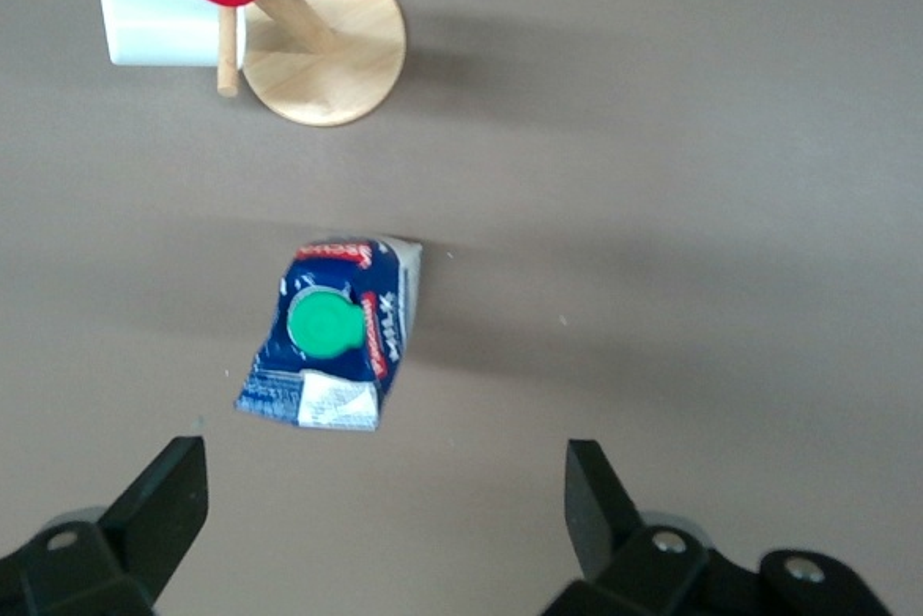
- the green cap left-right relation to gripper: Left
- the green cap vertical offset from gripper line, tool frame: Up: 1.3 cm
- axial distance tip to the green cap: 12.5 cm
